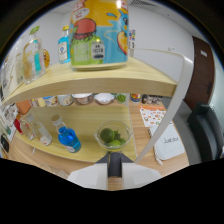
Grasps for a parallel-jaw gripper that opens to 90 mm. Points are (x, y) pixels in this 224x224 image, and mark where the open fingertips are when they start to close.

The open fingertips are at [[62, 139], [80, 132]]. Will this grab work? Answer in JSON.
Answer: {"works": false, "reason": "slips"}

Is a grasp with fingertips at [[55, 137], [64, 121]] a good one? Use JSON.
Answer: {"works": true}

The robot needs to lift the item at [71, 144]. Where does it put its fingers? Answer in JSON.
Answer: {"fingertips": [[54, 134], [70, 127]]}

